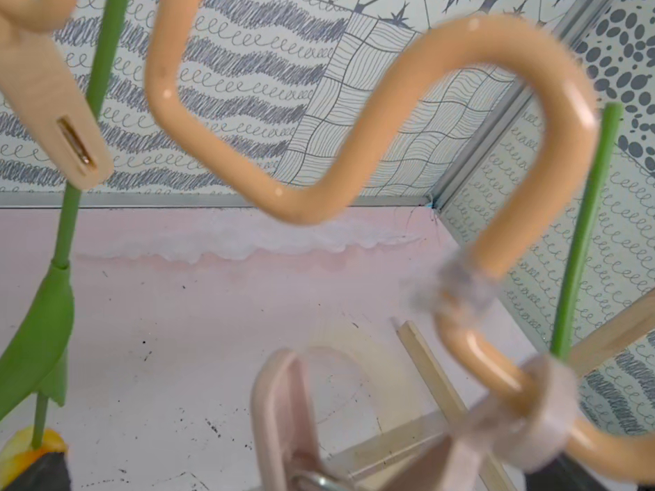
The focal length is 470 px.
**Question:** How far back from the lens is point x=117, y=185? In inches, please.
**Answer:** 21.4

**Question:** How far back from the lens is point x=165, y=456? In inches, please.
**Answer:** 15.2

**Question:** How far back from the lens is point x=101, y=416? In inches, please.
**Answer:** 15.0

